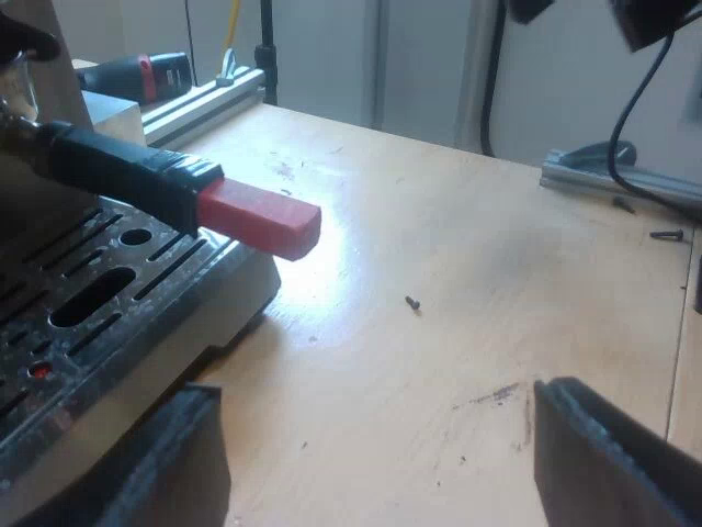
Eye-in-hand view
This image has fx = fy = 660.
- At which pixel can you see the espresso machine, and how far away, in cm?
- (235, 290), 39.9 cm
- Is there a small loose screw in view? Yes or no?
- Yes.
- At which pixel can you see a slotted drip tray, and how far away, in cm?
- (99, 290), 37.9 cm
